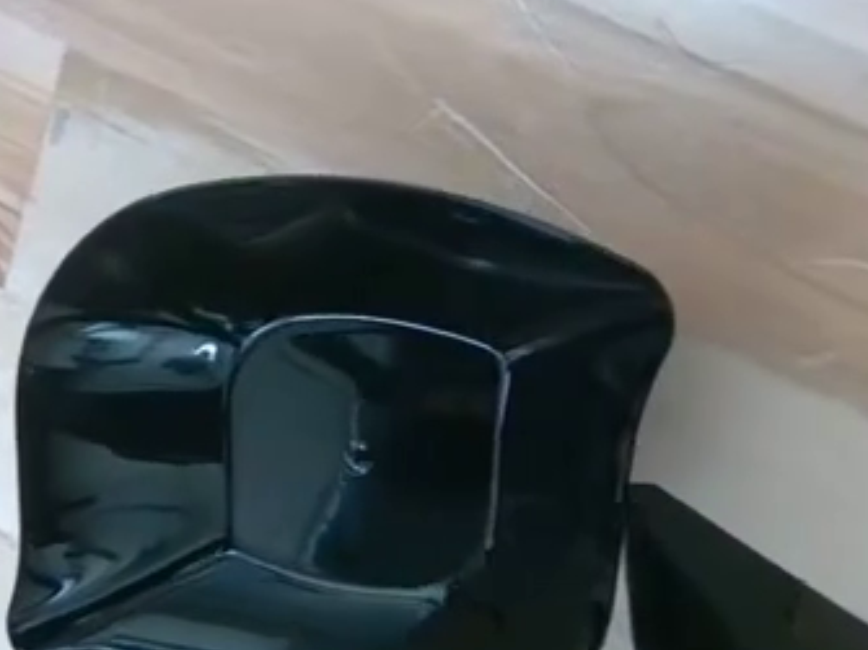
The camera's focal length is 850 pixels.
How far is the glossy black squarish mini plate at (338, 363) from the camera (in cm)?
10.7
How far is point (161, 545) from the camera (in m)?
0.108
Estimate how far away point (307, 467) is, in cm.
10.5
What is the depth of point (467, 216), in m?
0.102
